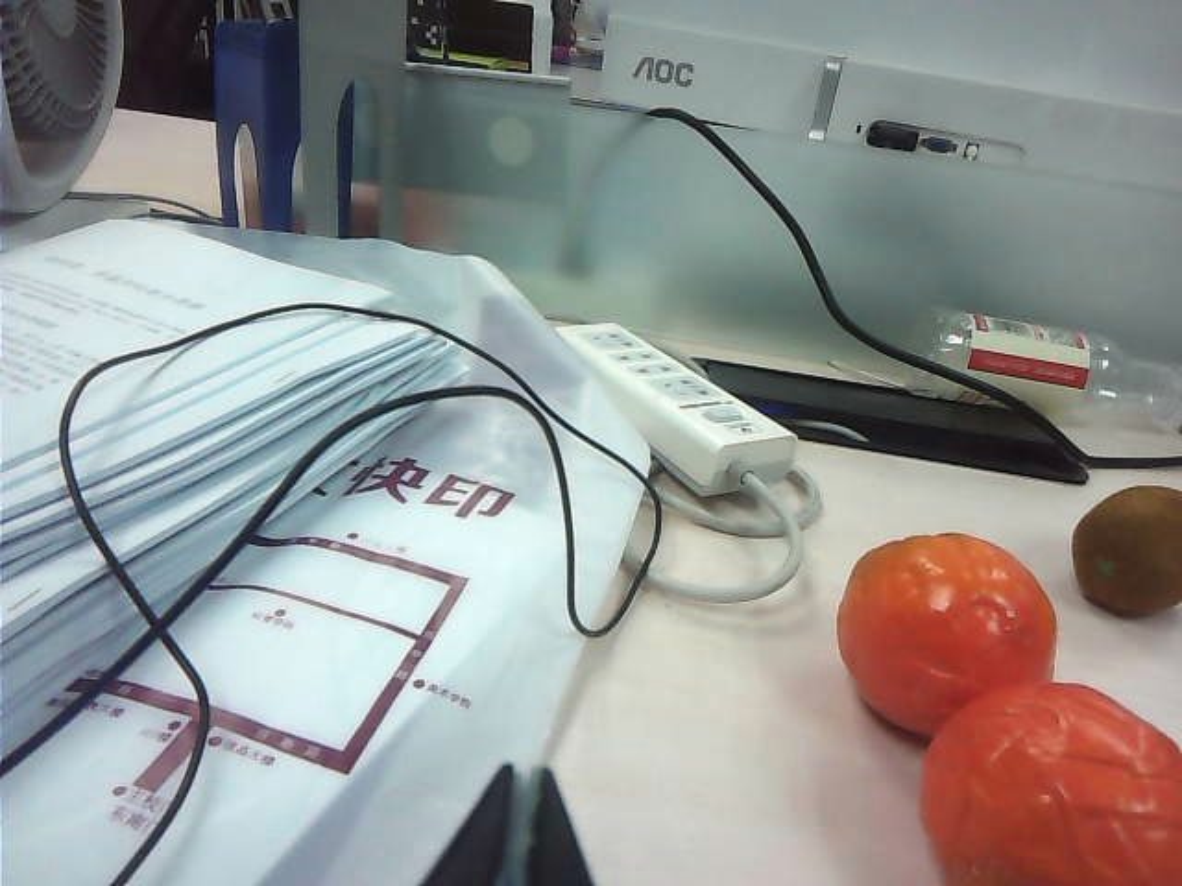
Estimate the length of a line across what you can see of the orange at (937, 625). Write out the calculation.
Physical size ≈ 7.6 cm
Edges: (848, 671), (1034, 576)
Apparent size = √((1034 − 848)² + (671 − 576)²) = 209 px
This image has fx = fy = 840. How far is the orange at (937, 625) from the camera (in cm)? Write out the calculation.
Distance from the camera = focal length × physical size / apparent size = 840 × 7.6 / 209 = 30.5 cm
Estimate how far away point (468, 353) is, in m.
0.478
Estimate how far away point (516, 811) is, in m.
0.086
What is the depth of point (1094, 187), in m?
0.587
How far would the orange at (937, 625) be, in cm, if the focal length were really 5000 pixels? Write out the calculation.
Distance from the camera = focal length × physical size / apparent size = 5000 × 7.6 / 209 = 181.8 cm
